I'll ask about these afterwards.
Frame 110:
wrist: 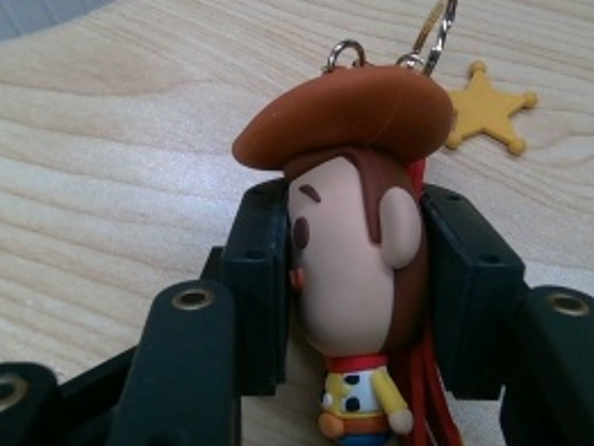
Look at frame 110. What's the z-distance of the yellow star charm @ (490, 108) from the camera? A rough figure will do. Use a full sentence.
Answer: The distance between the lens and the yellow star charm @ (490, 108) is 13 cm.
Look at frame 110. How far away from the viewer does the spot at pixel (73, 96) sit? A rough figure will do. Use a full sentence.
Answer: The spot at pixel (73, 96) lies at roughly 13 cm from the camera.
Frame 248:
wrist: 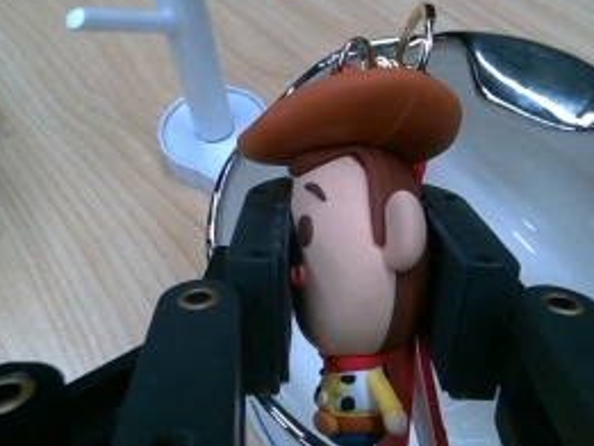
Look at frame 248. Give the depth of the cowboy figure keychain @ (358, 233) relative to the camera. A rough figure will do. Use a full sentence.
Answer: From the lens, the cowboy figure keychain @ (358, 233) is about 8 cm away.
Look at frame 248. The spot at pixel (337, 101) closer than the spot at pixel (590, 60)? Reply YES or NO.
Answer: YES
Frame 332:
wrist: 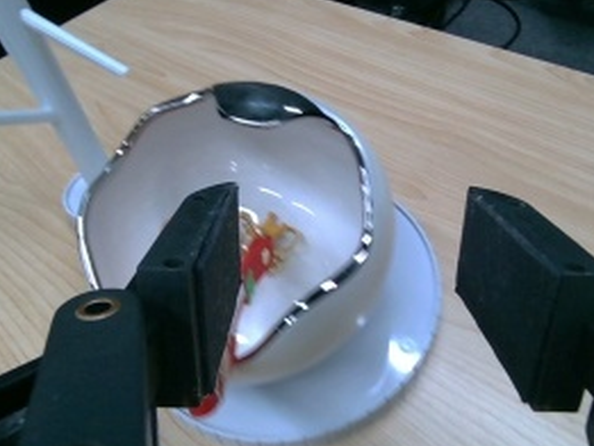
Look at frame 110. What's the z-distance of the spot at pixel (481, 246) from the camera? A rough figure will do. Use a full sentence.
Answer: The photo places the spot at pixel (481, 246) at a depth of 7 cm.
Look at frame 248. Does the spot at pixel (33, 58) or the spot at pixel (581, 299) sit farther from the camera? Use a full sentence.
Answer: Of the spot at pixel (33, 58) and the spot at pixel (581, 299), the more remote from the camera is the spot at pixel (33, 58).
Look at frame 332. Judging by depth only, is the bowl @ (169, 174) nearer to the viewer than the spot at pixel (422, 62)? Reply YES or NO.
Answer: YES
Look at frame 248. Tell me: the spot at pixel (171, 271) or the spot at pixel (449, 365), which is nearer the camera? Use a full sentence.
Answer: Checking the spot at pixel (171, 271) against the spot at pixel (449, 365), the one with less depth is the spot at pixel (449, 365).
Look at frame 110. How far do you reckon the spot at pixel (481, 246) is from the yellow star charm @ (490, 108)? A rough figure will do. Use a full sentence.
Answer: The spot at pixel (481, 246) and the yellow star charm @ (490, 108) sit about 7 cm from each other.
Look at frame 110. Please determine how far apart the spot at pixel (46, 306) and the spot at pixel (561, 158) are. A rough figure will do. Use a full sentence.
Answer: Measured in 3D, the distance from the spot at pixel (46, 306) to the spot at pixel (561, 158) is 13 cm.
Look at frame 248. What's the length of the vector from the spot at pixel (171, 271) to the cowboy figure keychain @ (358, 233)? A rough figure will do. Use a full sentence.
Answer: From the spot at pixel (171, 271) to the cowboy figure keychain @ (358, 233) it is 16 cm.
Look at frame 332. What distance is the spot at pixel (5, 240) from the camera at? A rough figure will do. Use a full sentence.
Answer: The range from the camera to the spot at pixel (5, 240) is 33 cm.
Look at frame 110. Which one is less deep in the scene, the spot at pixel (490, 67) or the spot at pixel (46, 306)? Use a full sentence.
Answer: Of the spot at pixel (490, 67) and the spot at pixel (46, 306), nearest the camera position is the spot at pixel (46, 306).
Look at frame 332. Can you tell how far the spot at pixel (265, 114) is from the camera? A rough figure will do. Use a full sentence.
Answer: The range from the camera to the spot at pixel (265, 114) is 20 cm.
